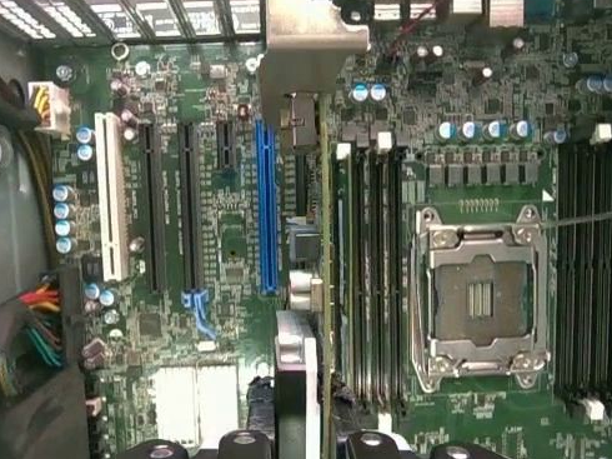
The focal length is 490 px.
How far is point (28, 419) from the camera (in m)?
0.20
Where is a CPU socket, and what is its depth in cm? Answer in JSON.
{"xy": [480, 275], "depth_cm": 26.8}
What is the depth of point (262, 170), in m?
0.26
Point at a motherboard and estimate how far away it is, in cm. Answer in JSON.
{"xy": [485, 146], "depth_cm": 26.5}
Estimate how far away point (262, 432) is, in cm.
12.0
